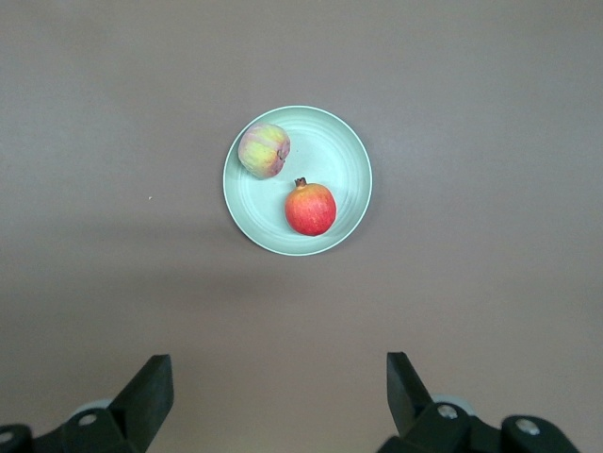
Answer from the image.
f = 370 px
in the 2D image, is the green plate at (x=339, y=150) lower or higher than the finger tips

Higher

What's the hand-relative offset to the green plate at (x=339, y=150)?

Right: 0.070 meters, then up: 0.132 meters, then forward: 0.415 meters

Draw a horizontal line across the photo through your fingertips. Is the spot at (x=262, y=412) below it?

Yes

